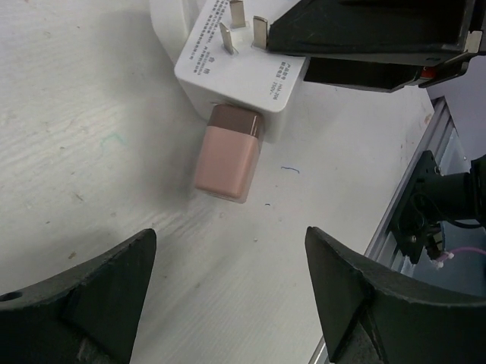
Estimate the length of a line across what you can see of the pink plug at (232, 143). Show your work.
Actual size ≈ 4.5 cm
Edges: (218, 195), (242, 108)
Size in pixels = √((242 − 218)² + (195 − 108)²) = 90 px
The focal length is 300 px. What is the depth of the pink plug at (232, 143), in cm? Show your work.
Depth = focal length × actual size ÷ size in pixels = 300 × 4.5 ÷ 90 = 15.0 cm
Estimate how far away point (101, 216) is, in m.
0.158
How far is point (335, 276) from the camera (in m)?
0.103
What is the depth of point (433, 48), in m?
0.117
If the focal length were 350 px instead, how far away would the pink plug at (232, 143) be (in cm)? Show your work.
Depth = focal length × actual size ÷ size in pixels = 350 × 4.5 ÷ 90 = 17.5 cm
